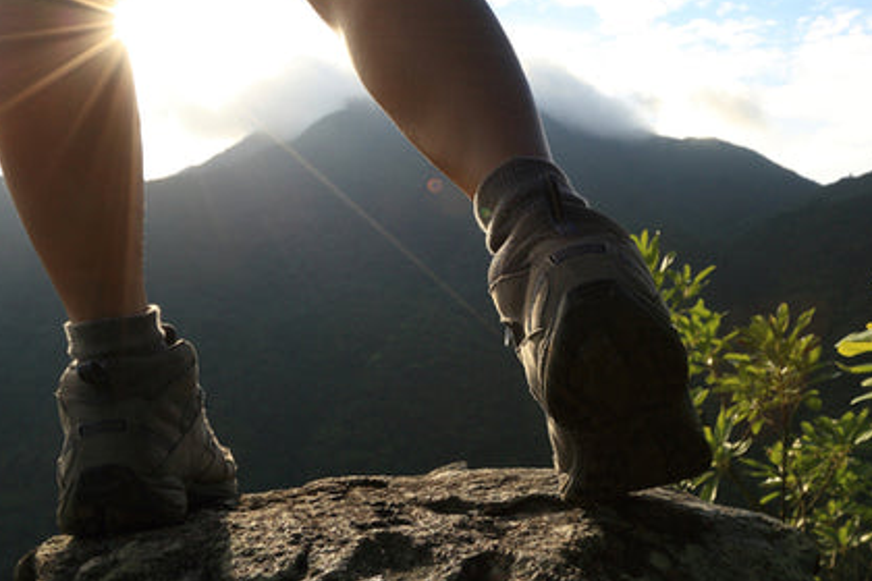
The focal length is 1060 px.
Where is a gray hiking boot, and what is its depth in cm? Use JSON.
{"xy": [590, 337], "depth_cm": 77.1}
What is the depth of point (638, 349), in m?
0.781
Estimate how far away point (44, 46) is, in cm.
89.5
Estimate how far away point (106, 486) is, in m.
0.926
